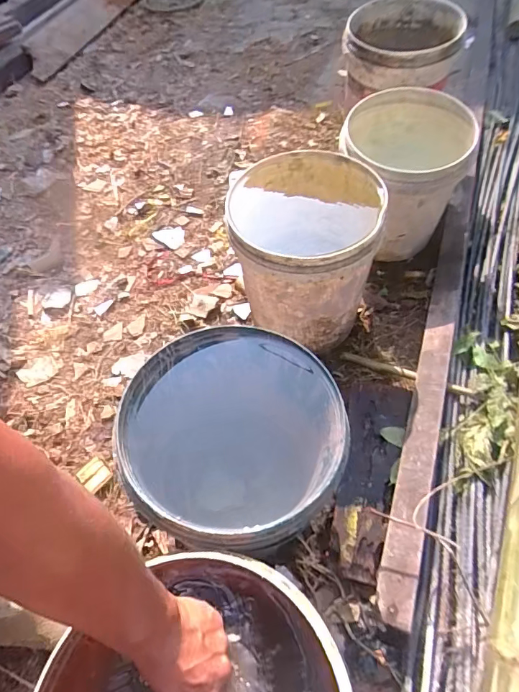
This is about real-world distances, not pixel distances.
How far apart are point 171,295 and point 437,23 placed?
44.90 inches

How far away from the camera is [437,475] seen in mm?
820

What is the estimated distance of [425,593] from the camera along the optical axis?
68.6cm

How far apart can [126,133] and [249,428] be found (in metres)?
1.379

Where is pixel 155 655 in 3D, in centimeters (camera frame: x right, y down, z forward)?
(-9.5, 28.3, 38.7)

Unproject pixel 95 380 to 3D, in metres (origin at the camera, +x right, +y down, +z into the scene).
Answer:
(-0.402, 0.084, 1.037)

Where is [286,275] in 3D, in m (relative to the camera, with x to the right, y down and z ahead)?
(0.050, -0.130, 0.779)

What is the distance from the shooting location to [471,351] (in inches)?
36.48

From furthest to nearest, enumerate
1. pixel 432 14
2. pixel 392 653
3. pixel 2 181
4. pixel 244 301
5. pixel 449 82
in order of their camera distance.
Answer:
pixel 449 82 > pixel 2 181 > pixel 432 14 > pixel 244 301 > pixel 392 653

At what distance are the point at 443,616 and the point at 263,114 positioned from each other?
163.3 cm

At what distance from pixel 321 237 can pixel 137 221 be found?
680mm

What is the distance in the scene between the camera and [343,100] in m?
1.503

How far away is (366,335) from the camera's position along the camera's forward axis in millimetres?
1058

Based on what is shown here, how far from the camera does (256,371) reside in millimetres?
716

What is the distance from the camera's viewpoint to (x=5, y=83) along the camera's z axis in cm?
180.1

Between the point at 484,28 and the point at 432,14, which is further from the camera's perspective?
the point at 484,28

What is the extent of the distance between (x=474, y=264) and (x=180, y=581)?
1.047m

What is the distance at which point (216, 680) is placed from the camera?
1.337 feet

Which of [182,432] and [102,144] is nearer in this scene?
[182,432]

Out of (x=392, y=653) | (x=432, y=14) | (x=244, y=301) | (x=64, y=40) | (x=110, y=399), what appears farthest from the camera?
(x=64, y=40)

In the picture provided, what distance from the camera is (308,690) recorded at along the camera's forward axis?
16.66 inches

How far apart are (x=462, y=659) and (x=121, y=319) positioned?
3.308 ft

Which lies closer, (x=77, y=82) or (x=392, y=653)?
(x=392, y=653)
